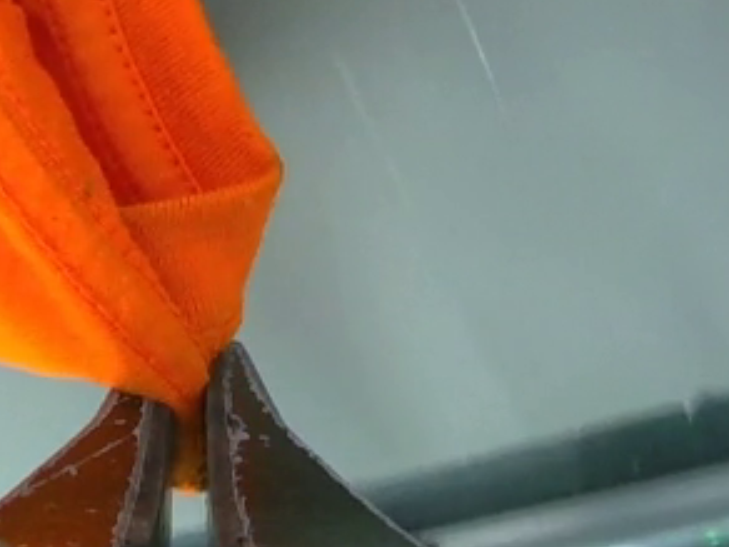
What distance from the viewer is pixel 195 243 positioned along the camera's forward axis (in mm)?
138

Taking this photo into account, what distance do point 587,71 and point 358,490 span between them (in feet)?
0.42

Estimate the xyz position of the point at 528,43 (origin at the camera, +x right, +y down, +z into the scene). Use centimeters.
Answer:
(3.2, -4.6, 20.0)

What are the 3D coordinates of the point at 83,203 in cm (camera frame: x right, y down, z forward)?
(-4.0, -1.0, 13.6)

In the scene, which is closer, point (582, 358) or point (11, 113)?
point (11, 113)

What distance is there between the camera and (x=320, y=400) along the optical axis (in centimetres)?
25.3

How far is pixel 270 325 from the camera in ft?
0.79

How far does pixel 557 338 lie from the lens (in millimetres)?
238

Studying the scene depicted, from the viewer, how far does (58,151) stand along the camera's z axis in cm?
13.7

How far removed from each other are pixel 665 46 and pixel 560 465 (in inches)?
4.44

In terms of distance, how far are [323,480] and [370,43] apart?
12.7cm

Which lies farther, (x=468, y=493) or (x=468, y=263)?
(x=468, y=493)

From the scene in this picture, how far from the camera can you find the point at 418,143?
0.699 feet

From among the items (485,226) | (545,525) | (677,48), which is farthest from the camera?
(545,525)

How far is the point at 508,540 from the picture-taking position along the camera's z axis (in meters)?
0.27

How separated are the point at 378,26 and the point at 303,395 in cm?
9.9

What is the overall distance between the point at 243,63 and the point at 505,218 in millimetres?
67

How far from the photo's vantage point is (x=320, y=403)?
0.833ft

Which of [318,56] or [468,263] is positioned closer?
[318,56]

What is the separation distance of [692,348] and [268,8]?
12.4 centimetres

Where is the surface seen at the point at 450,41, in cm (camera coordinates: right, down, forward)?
(1.7, -4.7, 20.0)

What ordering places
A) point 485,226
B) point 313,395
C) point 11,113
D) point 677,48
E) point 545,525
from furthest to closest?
point 545,525, point 313,395, point 485,226, point 677,48, point 11,113

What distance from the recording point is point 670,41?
0.649 feet
